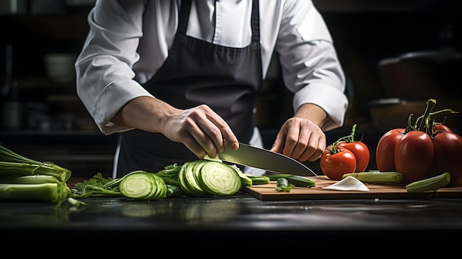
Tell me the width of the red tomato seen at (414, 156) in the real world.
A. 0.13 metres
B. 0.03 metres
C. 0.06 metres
C
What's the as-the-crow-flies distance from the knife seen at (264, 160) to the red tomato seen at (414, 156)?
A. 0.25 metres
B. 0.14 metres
A
